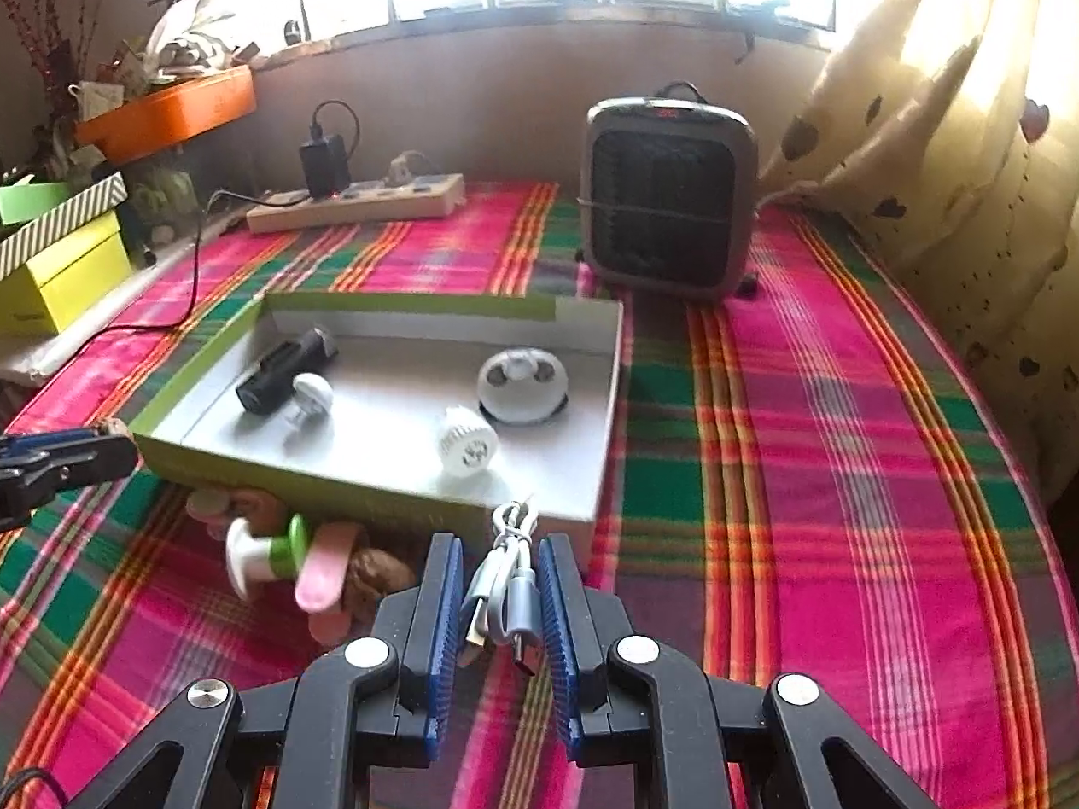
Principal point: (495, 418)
Input: Express the location of the white round gadget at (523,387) relative to the camera as a 3D vector in inches, with the axes being x right, y down, z forward.
Output: (0.6, -0.6, 10.1)
